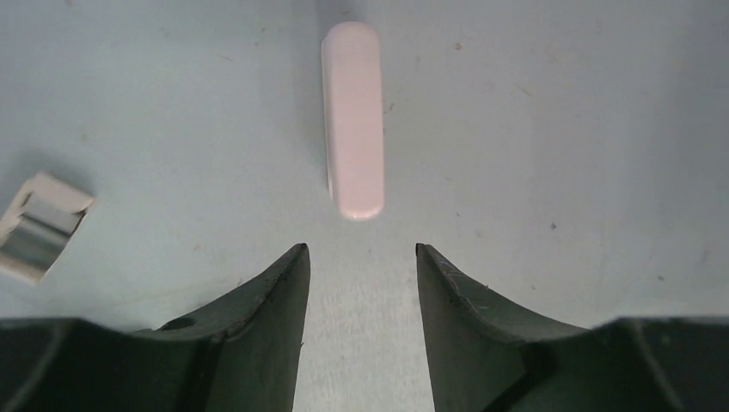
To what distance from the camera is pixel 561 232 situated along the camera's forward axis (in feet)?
0.978

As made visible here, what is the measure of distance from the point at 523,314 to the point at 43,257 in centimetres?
26.2

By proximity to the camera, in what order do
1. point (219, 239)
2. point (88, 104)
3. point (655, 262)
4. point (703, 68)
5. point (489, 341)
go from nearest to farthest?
point (489, 341) → point (88, 104) → point (219, 239) → point (703, 68) → point (655, 262)

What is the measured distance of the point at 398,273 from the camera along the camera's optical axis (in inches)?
10.97

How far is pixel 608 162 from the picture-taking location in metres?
0.286

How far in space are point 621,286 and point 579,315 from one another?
4.6 centimetres

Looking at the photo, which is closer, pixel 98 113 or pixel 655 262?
pixel 98 113

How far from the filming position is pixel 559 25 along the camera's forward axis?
9.56 inches

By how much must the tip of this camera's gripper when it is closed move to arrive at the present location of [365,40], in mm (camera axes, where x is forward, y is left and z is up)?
(36, -1, 102)

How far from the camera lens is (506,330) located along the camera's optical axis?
62mm

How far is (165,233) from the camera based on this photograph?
23.3 centimetres

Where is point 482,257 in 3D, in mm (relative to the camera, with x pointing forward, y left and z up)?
(290, -91, -39)

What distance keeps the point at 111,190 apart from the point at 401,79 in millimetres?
189

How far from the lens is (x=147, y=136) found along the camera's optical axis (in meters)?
0.213

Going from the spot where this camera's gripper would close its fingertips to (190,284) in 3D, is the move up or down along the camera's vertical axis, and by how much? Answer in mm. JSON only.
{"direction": "down", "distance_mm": 34}

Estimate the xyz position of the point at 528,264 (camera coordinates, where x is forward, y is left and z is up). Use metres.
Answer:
(0.302, -0.133, -0.047)

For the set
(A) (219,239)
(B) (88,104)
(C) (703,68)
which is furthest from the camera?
(C) (703,68)

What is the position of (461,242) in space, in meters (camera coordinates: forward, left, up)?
(0.281, -0.072, -0.027)

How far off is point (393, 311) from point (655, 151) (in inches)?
9.63

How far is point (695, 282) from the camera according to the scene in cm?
35.0

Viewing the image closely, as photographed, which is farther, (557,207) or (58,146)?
(557,207)

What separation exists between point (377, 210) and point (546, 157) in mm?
147

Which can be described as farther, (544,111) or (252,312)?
(544,111)

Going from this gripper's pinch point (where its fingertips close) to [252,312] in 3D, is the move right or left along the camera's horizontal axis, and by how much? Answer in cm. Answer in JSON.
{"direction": "left", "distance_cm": 2.3}

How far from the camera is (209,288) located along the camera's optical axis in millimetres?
251

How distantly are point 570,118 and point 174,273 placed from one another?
297 millimetres

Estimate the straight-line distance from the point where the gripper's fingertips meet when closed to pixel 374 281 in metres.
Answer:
0.132
